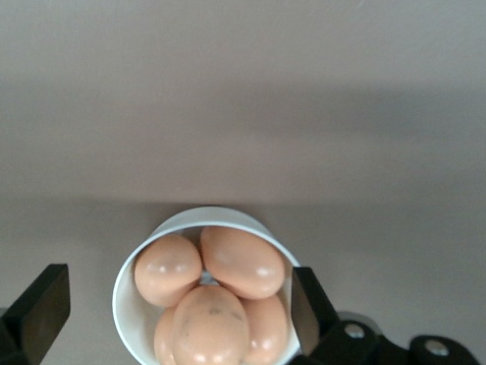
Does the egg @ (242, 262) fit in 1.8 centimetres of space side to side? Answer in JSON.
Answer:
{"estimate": false}
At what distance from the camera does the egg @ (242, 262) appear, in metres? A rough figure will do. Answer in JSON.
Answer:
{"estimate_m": 0.21}
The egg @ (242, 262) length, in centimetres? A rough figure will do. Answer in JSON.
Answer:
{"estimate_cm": 5}
